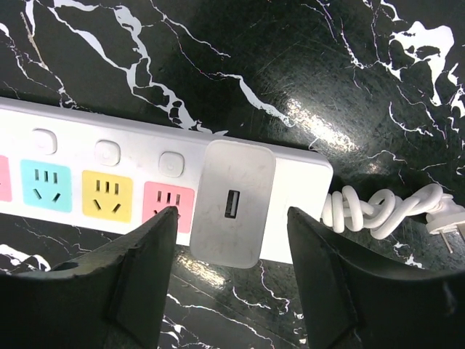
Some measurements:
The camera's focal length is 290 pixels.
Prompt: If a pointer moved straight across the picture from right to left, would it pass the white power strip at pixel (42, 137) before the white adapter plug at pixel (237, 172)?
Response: no

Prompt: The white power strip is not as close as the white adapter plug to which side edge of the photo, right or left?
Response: right

